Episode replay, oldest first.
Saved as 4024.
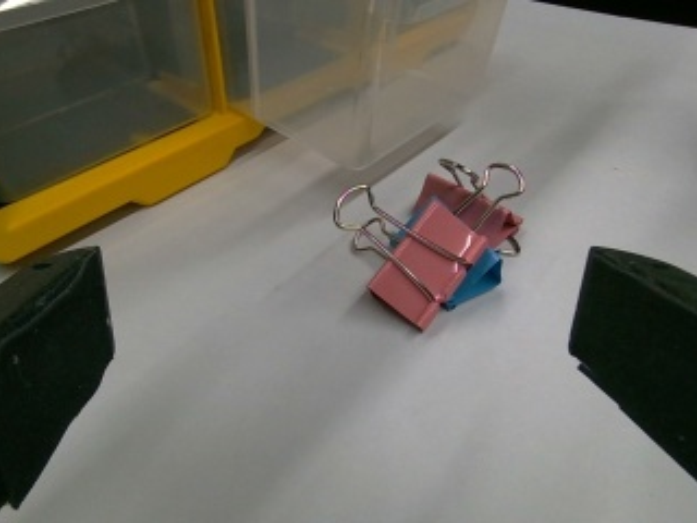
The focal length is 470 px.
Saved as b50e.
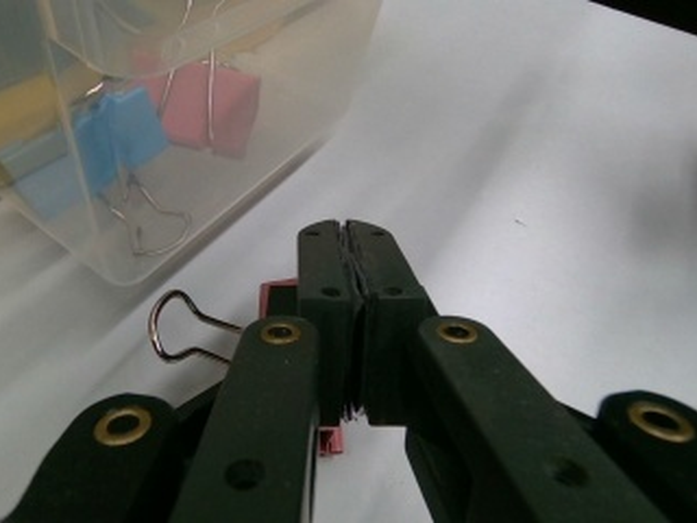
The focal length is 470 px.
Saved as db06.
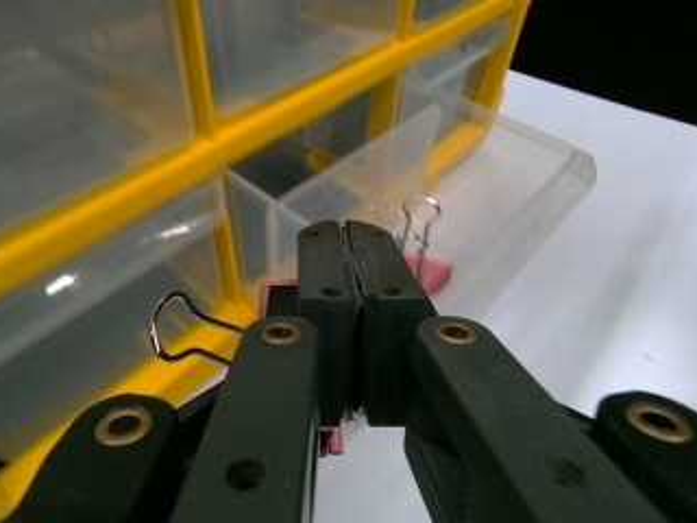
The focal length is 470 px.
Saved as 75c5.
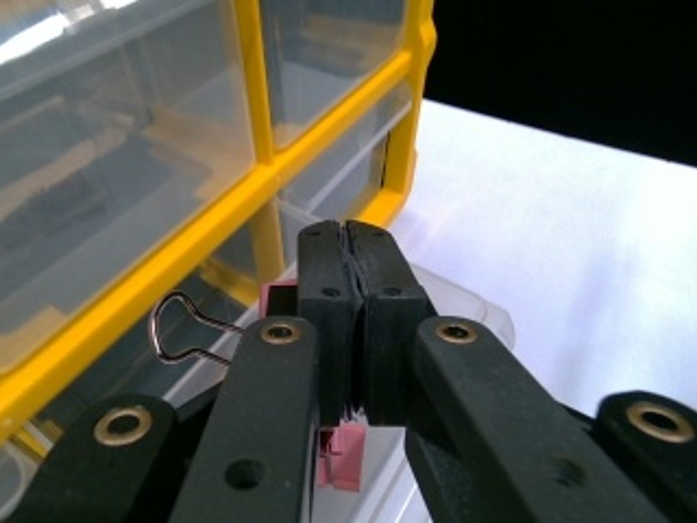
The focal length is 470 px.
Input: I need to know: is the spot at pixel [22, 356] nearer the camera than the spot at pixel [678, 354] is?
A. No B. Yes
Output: B. Yes
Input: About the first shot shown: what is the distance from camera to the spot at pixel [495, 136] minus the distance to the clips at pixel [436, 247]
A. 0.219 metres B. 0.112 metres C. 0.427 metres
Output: B. 0.112 metres
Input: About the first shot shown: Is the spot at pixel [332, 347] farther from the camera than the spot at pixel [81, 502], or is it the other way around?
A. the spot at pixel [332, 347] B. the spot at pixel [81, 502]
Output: A. the spot at pixel [332, 347]
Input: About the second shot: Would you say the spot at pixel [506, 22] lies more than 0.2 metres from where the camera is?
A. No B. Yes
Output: B. Yes
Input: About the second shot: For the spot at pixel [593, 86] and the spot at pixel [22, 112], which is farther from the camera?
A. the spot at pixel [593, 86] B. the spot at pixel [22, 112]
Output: A. the spot at pixel [593, 86]
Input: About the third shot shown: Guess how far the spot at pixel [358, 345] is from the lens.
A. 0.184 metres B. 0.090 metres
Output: B. 0.090 metres
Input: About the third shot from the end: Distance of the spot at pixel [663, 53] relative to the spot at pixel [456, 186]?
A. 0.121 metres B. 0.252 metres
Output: B. 0.252 metres
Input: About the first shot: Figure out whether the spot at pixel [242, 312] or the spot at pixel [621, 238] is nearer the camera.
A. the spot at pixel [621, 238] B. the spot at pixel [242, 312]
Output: B. the spot at pixel [242, 312]
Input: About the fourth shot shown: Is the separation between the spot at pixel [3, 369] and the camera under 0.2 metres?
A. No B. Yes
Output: B. Yes
